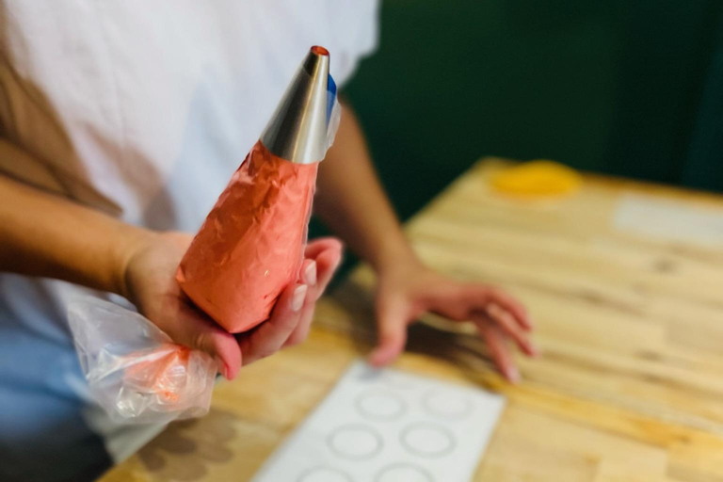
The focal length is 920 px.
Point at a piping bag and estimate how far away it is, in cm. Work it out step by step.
Location: (220, 264)
Endpoints: (113, 419), (333, 83)
Apparent size = √((333 - 113)² + (419 - 83)²) = 402 px
True size ≈ 22.4 cm
Depth = focal length · true size / apparent size = 920 · 22.4 / 402 = 51.3 cm
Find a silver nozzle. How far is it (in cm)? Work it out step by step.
Location: (302, 113)
Endpoints: (289, 160), (320, 47)
Apparent size = √((320 - 289)² + (160 - 47)²) = 117 px
True size ≈ 6.1 cm
Depth = focal length · true size / apparent size = 920 · 6.1 / 117 = 48.0 cm
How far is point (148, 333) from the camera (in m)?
0.559
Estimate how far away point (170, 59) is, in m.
0.684
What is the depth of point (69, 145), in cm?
66.1
